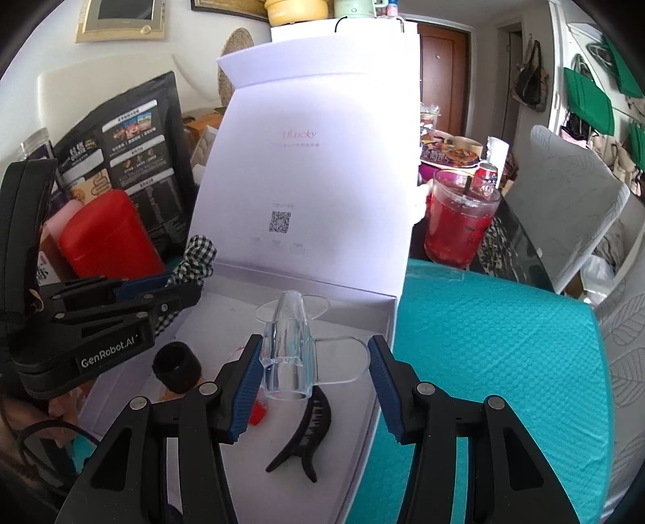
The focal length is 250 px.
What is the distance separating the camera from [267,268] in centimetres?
21.8

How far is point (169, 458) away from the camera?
0.144m

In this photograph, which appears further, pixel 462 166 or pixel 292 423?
pixel 462 166

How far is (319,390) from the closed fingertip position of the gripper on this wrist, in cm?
6.8

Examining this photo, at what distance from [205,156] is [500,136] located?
3070 millimetres

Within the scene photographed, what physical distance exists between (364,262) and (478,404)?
0.142m

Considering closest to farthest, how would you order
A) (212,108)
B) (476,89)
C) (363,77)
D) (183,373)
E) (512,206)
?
(183,373), (363,77), (212,108), (512,206), (476,89)

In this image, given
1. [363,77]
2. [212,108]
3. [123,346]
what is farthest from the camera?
[212,108]

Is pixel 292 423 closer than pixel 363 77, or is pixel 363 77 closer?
pixel 292 423

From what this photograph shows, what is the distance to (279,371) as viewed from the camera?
10.0 cm

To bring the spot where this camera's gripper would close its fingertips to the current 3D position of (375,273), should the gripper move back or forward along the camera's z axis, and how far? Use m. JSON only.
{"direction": "forward", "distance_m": 0.062}

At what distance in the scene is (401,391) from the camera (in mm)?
72

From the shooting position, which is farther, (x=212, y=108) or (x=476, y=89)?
(x=476, y=89)

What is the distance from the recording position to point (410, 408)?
0.217 ft

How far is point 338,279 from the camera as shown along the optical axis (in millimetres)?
200

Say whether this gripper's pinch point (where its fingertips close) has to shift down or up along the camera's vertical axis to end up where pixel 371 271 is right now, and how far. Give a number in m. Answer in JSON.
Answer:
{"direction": "up", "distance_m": 0.039}

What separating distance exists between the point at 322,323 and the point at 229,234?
12.6 centimetres

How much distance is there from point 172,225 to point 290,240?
211 millimetres

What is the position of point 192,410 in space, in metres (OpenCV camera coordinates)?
(-0.037, 0.041, 0.060)

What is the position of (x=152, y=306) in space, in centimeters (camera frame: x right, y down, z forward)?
(-10.0, 1.9, 12.6)

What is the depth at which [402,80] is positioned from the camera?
0.183 metres

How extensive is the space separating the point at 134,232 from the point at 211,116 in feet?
1.179

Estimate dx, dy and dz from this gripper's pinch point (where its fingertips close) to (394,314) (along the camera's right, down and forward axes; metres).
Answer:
(0.057, -0.007, 0.048)

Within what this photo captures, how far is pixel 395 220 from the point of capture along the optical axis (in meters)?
0.186

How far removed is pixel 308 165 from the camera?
0.681 ft

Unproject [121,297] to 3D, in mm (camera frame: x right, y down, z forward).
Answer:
(-144, 16, 140)

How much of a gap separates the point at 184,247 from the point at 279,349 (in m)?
0.311
